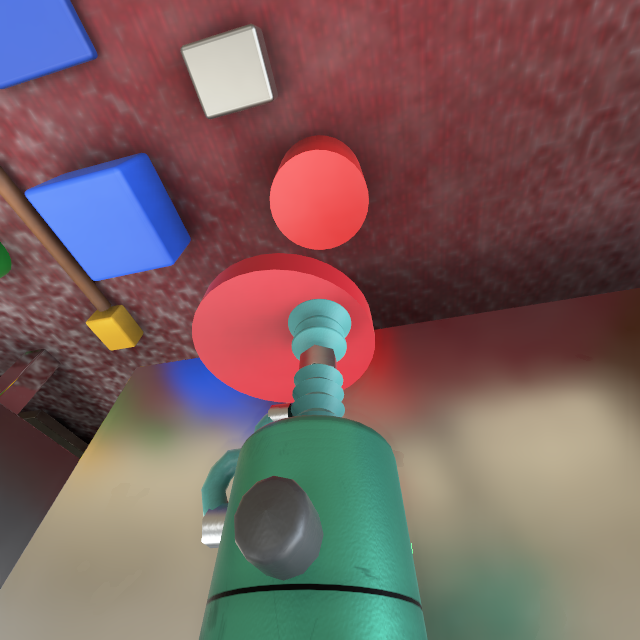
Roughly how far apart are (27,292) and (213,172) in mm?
262

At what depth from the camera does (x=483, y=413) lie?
0.171 metres

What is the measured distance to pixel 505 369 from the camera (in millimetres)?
189

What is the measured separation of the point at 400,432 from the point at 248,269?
0.122 meters

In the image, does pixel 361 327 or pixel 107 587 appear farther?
pixel 107 587

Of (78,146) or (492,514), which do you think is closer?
(492,514)

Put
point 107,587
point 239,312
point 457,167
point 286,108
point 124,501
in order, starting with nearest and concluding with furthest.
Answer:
point 239,312 < point 107,587 < point 124,501 < point 286,108 < point 457,167

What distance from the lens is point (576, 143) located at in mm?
249

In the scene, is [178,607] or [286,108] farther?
[286,108]

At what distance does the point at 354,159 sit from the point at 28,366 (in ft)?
1.442

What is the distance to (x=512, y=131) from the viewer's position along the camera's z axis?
0.803 feet

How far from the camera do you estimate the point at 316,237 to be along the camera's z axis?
0.247m

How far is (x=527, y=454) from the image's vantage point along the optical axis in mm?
151

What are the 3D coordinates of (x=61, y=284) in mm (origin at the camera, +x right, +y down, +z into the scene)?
(-278, -38, 340)

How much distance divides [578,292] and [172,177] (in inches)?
16.48

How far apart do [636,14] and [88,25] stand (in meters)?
0.356

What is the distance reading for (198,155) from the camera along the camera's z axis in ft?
0.846

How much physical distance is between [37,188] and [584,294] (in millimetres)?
507

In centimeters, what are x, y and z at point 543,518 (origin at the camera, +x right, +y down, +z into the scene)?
(9.3, 8.2, 13.1)

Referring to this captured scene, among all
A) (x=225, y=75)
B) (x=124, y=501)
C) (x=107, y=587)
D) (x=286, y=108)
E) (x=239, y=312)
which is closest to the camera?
(x=239, y=312)

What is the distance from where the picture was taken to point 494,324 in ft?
0.716

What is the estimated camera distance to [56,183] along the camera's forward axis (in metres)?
0.227

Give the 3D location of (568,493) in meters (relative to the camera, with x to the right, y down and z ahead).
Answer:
(0.107, 0.075, 0.136)
